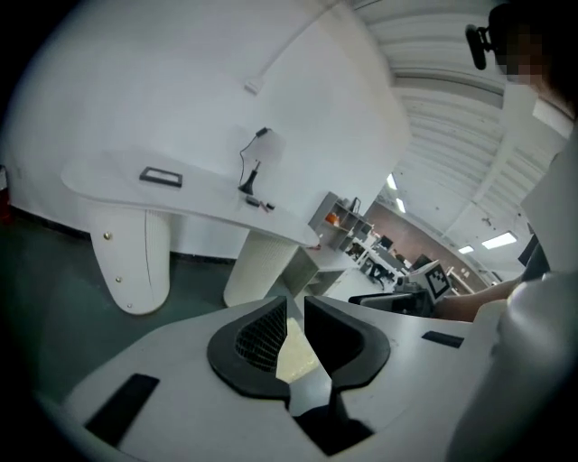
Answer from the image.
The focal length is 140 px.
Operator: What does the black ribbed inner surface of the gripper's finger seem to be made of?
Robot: It seems to be made of rubber or a flexible plastic.
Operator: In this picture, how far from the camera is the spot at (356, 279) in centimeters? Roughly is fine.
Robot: 319 centimetres
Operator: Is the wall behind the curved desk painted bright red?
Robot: No, that wall is white or pale grey.
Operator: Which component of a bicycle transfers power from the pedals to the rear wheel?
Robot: The chain.
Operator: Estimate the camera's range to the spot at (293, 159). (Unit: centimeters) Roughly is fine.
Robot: 93 centimetres
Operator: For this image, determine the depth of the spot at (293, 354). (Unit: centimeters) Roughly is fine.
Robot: 44 centimetres
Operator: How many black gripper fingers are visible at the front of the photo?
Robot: There are two black gripper fingers.
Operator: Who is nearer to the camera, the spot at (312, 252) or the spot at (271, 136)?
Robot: the spot at (271, 136)
